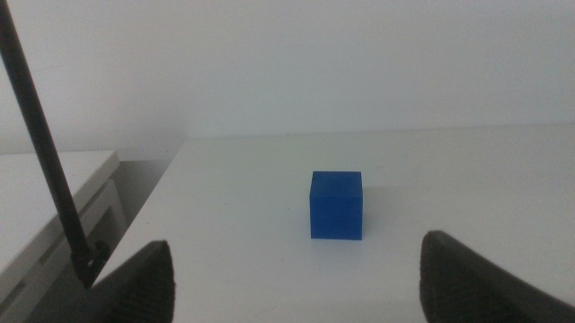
Vertical offset of the thin black rod at x=13, y=54 w.r.t. gripper axis, tool frame. -> 1.2 in up
